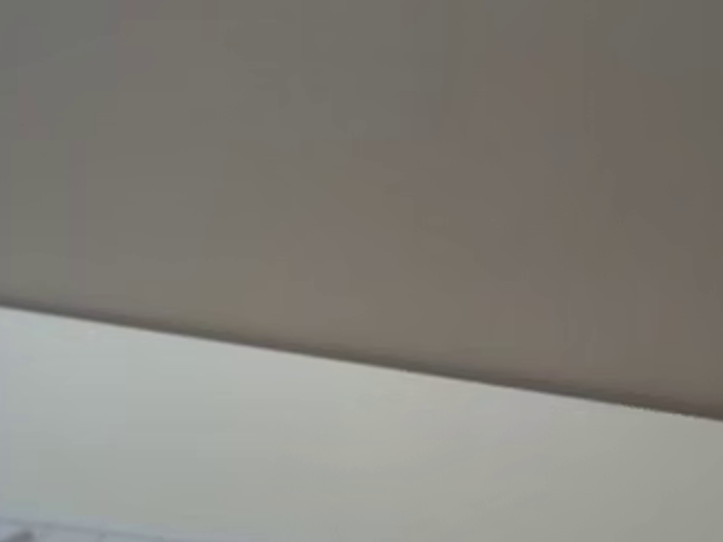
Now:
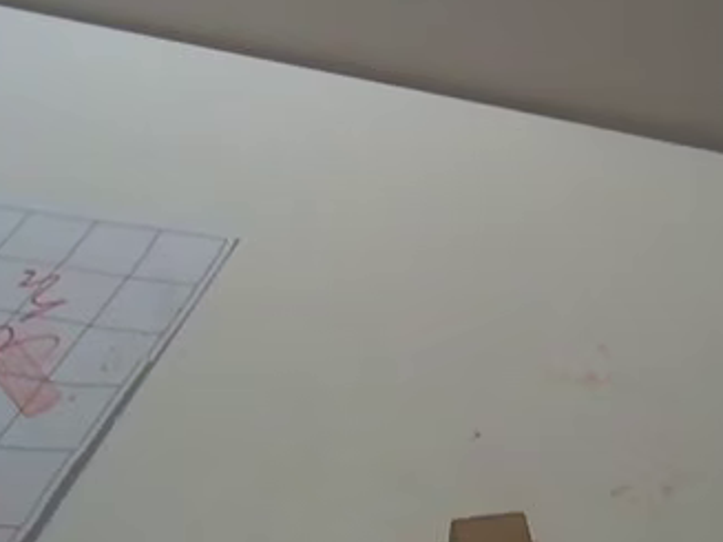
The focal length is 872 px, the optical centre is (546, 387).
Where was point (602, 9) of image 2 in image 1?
[663, 314]
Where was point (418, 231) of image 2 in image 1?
[510, 537]
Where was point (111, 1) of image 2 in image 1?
[224, 322]
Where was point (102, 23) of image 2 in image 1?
[215, 340]
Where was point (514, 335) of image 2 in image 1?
out of view
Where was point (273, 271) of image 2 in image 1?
out of view
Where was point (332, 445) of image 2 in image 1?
out of view
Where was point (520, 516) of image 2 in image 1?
out of view
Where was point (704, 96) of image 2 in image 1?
out of view
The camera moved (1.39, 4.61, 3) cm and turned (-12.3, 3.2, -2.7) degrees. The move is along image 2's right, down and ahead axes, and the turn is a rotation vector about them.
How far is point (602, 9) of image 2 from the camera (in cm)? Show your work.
Match in image 1: (663, 314)
Lens distortion: small
With the camera's turn undone = (663, 314) rotated by (12.3, -3.2, 2.7) degrees = (625, 125)
Shift in y = 125 - 9 = 116 px
Pixels from centre = 125 - 387 = -262 px
Depth = (focal length · move down - pixels from centre · move ahead) / shift = (872 · 4.61 - (-262) · 3) / 116 = (4019.92 - (-786)) / 116 = 4805.92 / 116 = 41.4 cm
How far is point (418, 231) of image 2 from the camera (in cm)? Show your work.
Match in image 1: (510, 537)
Lens distortion: small
With the camera's turn undone = (510, 537) rotated by (12.3, -3.2, 2.7) degrees = (459, 346)
Shift in y = 346 - 231 = 115 px
Pixels from centre = 346 - 387 = -41 px
Depth = (focal length · move down - pixels from centre · move ahead) / shift = (872 · 4.61 - (-41) · 3) / 115 = (4019.92 - (-123)) / 115 = 4142.92 / 115 = 36.0 cm
